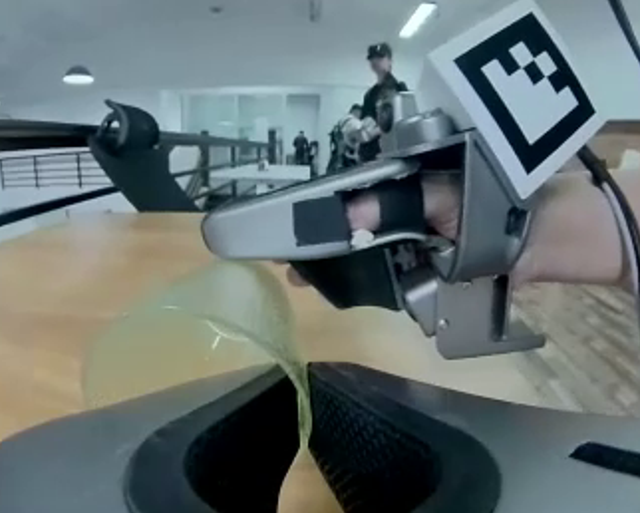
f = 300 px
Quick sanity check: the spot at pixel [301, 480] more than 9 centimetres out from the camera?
Yep.

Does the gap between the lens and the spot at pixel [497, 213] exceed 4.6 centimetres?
Yep.

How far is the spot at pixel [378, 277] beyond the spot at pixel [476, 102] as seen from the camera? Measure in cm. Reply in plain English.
Seen from the camera, the spot at pixel [378, 277] lies further off than the spot at pixel [476, 102] by about 7.6 centimetres.

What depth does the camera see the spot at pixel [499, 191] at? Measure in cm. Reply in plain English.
The spot at pixel [499, 191] has a depth from the camera of 10.8 centimetres.

